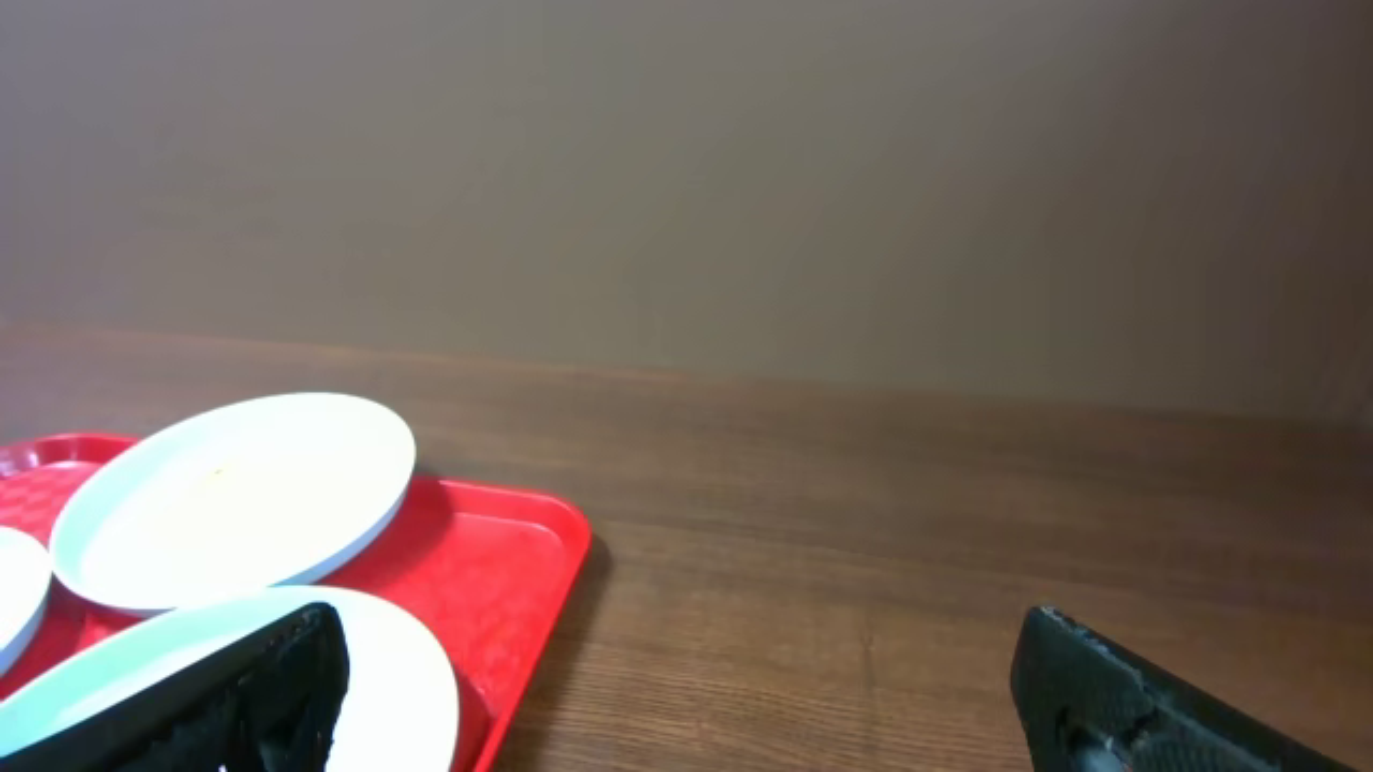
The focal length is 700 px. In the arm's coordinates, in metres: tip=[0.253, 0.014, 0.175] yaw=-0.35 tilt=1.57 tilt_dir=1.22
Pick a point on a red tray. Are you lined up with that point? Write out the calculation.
Red tray: at (475, 558)
Going straight down, the gripper lands: below the picture
Gap right in the picture ~ -0.109 m
Gap up in the picture ~ 0.239 m
Picture right, in the arm's axes = (cos(yaw), sin(yaw)) = (cos(-0.35), sin(-0.35)) = (0.939, -0.343)
Picture up, in the arm's axes = (-sin(yaw), cos(yaw)) = (0.343, 0.939)
Move = gap right * picture right + gap up * picture up = -0.109 * (0.939, -0.343) + 0.239 * (0.343, 0.939) = (-0.020, 0.262) m
New position = tip + move = (0.253, 0.014) + (-0.020, 0.262) = (0.233, 0.276) m
Length of the move = sqrt((-0.020)**2 + 0.262**2) = 0.263 m
Lined up (within 0.02 m)? 0.263 >= 0.02, so no
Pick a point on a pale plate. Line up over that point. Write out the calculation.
Pale plate: at (254, 494)
Going straight down, the gripper lands: below the picture
Gap right in the picture ~ -0.255 m
Gap up in the picture ~ 0.282 m
Picture right, in the arm's axes = (cos(yaw), sin(yaw)) = (cos(-0.35), sin(-0.35)) = (0.939, -0.343)
Picture up, in the arm's axes = (-sin(yaw), cos(yaw)) = (0.343, 0.939)
Move = gap right * picture right + gap up * picture up = -0.255 * (0.939, -0.343) + 0.282 * (0.343, 0.939) = (-0.143, 0.352) m
New position = tip + move = (0.253, 0.014) + (-0.143, 0.352) = (0.110, 0.366) m
Length of the move = sqrt((-0.143)**2 + 0.352**2) = 0.380 m
Lined up before moving (within 0.02 m)? 0.380 >= 0.02, so no
